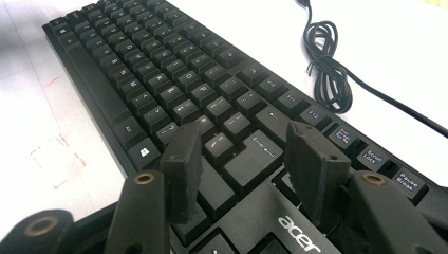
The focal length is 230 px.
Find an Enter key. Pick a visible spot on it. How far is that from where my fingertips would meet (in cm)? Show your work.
Where the fingertips would meet: pixel (241, 140), depth ≈ 11.2 cm
Enter key: pixel (254, 159), depth ≈ 13.4 cm
Ahead = object depth - fingertip depth = 13.4 - 11.2 = 2.2 cm
Right of the fingertips ≈ 0.9 cm
Down from the fingertips ≈ 1.2 cm
Total distance = sqrt(ahead^2 + right^2 + down^2) = sqrt(2.2^2 + 0.9^2 + 1.2^2) = 2.7 cm
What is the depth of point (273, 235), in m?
0.115
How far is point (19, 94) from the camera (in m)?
0.209
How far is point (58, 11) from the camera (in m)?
0.299
